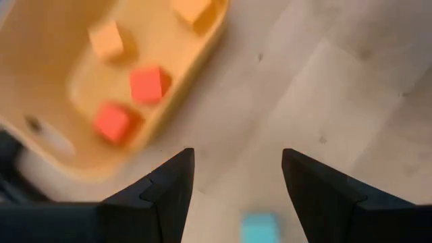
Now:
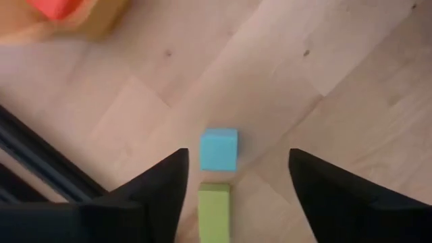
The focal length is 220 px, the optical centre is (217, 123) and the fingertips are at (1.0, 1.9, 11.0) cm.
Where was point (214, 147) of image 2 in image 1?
[255, 236]
